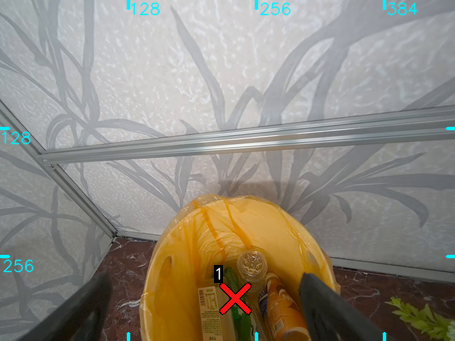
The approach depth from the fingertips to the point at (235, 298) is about 0.192m.
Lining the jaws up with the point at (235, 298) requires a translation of 0.074m right and 0.325m down.
